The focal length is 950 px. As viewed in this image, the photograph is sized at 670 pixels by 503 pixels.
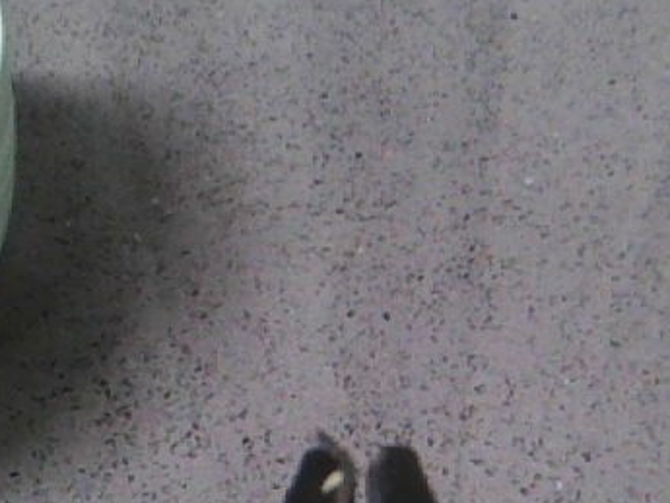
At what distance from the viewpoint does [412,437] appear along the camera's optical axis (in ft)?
0.899

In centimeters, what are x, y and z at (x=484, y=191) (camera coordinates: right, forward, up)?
(5.4, 34.3, 2.2)

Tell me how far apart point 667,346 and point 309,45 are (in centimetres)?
20.1

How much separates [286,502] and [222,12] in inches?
14.04

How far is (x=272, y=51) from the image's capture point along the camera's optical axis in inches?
16.03

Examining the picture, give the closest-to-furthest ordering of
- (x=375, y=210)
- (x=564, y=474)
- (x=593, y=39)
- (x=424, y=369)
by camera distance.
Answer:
(x=564, y=474)
(x=424, y=369)
(x=375, y=210)
(x=593, y=39)

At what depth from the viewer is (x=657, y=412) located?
0.276m

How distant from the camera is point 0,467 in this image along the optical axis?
0.900 feet

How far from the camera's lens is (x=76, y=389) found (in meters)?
0.291

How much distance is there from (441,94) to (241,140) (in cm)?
8.3

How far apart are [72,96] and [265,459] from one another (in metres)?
0.192

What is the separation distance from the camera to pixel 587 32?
16.03 inches

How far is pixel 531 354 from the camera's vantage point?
0.960 feet

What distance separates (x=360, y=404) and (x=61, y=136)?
0.172m

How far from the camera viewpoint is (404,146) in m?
0.362

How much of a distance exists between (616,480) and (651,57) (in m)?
0.201

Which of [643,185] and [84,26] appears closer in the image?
[643,185]

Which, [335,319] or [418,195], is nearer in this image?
[335,319]

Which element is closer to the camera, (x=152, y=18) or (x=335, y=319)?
(x=335, y=319)

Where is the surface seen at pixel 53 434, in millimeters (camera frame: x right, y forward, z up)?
(-82, 281, -53)

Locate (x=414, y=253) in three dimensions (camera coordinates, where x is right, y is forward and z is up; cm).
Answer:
(2.7, 32.3, -0.1)

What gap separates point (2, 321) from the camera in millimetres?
311

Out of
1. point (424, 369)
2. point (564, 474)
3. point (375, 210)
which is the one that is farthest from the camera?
point (375, 210)
